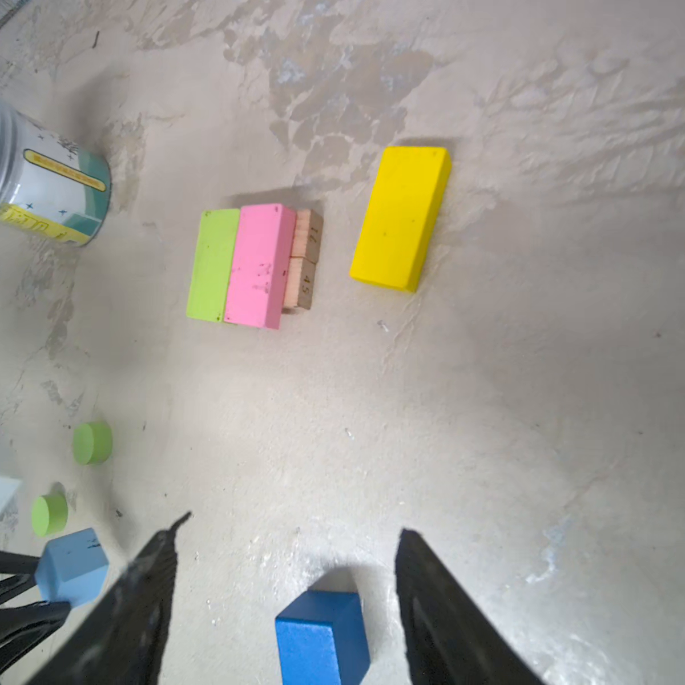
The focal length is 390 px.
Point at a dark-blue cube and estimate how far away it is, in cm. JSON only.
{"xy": [320, 624], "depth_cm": 16.4}
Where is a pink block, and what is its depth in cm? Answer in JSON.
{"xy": [267, 222], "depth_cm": 20.2}
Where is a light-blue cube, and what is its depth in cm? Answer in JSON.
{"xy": [73, 567], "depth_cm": 23.7}
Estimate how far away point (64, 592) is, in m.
0.232
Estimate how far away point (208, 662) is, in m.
0.230
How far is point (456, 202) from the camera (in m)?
0.179
